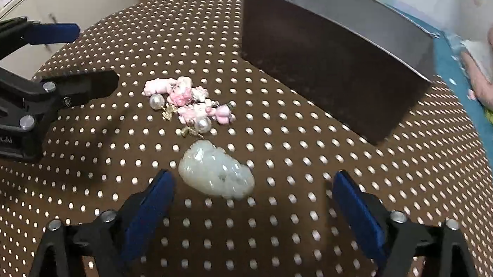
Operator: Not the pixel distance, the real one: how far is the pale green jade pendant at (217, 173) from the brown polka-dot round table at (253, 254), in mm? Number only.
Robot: 49
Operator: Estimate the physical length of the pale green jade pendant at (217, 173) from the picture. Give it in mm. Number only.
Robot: 44
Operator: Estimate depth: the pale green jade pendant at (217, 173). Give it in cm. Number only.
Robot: 11.6
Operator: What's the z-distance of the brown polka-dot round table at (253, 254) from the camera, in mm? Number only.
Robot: 96
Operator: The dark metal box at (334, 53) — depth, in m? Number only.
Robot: 0.123
